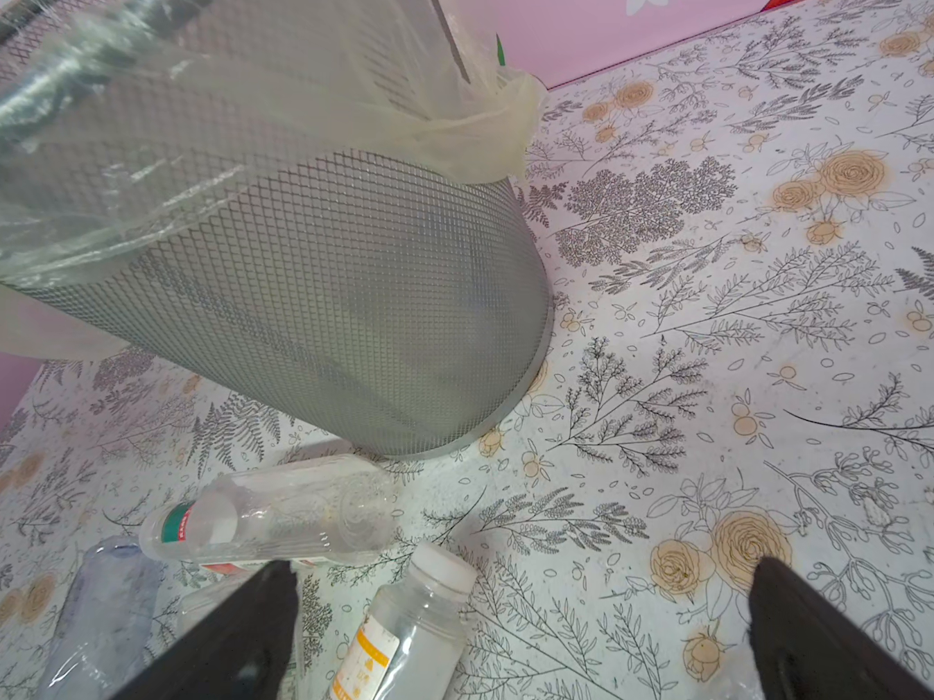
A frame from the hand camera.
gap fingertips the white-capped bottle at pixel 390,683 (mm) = 202
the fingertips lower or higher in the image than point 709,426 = lower
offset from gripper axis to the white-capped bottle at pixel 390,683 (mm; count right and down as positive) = -70, 174
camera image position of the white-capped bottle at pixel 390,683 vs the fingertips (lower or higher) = lower
